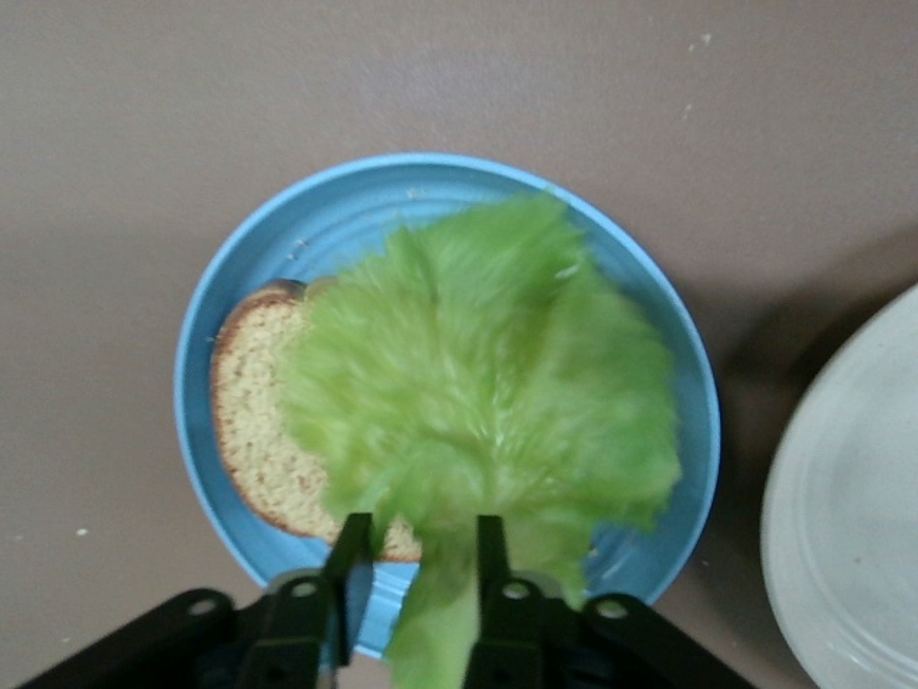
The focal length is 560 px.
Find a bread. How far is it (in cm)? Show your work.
Position in the image: (260, 432)
Edges: (263, 287), (280, 529)
Apparent size = √((280 - 263)² + (529 - 287)²) = 243 px
Physical size ≈ 10.1 cm
Distance from the camera = focal length · physical size / apparent size = 560 · 10.1 / 243 = 23.3 cm
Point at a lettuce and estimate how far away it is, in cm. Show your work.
Position in the image: (488, 389)
Edges: (323, 502), (670, 354)
Apparent size = √((670 - 323)² + (502 - 354)²) = 377 px
Physical size ≈ 11.8 cm
Distance from the camera = focal length · physical size / apparent size = 560 · 11.8 / 377 = 17.5 cm
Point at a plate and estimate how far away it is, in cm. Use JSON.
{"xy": [202, 346], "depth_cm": 22.3}
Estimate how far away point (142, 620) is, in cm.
10.7
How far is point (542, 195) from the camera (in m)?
0.176
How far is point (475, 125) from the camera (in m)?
0.202
